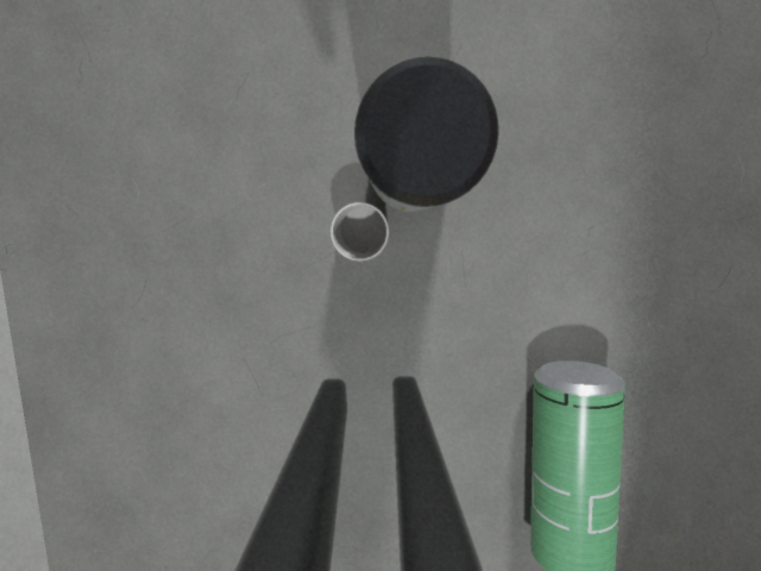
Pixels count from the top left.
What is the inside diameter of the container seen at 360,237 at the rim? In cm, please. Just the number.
3.2
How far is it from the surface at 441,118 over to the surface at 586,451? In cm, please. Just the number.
21.4
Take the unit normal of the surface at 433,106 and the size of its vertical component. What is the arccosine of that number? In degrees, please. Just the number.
0
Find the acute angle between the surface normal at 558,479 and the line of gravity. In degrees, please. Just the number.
43
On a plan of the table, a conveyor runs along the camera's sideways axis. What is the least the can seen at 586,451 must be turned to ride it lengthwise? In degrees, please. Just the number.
88
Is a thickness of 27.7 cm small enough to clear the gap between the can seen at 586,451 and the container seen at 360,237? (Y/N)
N.
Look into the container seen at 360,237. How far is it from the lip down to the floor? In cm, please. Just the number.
3.8
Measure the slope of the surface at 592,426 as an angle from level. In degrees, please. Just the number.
4
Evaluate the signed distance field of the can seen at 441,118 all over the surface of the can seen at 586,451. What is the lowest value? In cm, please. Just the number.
12.7
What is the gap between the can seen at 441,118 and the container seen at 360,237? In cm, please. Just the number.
0.6
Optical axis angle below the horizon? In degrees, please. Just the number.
81
